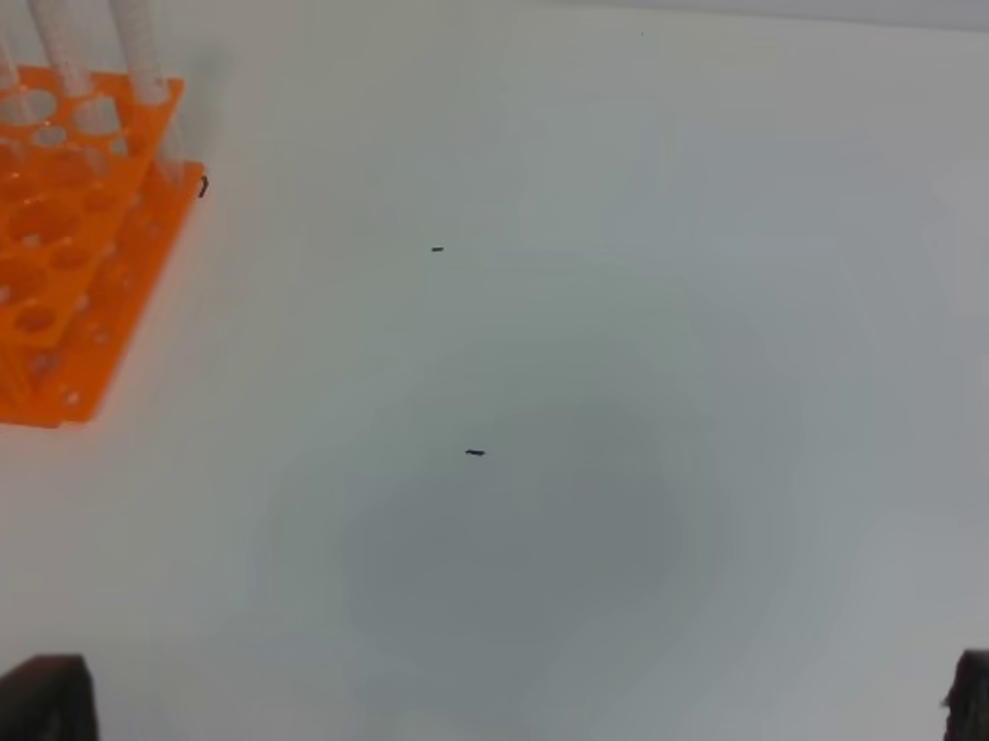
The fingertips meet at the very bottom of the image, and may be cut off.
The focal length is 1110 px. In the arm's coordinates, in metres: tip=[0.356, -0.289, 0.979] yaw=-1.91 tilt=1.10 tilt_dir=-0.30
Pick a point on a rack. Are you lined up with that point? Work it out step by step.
Rack: at (19, 279)
Going straight down, the gripper lands: below the picture
Offset right in the picture ≈ -0.203 m
Offset up in the picture ≈ 0.295 m
Picture right, in the arm's axes = (cos(yaw), sin(yaw)) = (cos(-1.91), sin(-1.91)) = (-0.333, -0.943)
Picture up, in the arm's axes = (-sin(yaw), cos(yaw)) = (0.943, -0.333)
Move = offset right × picture right + offset up × picture up = -0.203 × (-0.333, -0.943) + 0.295 × (0.943, -0.333) = (0.346, 0.093) m
Target = tip + move = (0.356, -0.289) + (0.346, 0.093) = (0.702, -0.196) m
Length of the move = √(0.346² + 0.093²) = 0.358 m
Lined up (within 0.02 m)? 0.358 ≥ 0.02, so no
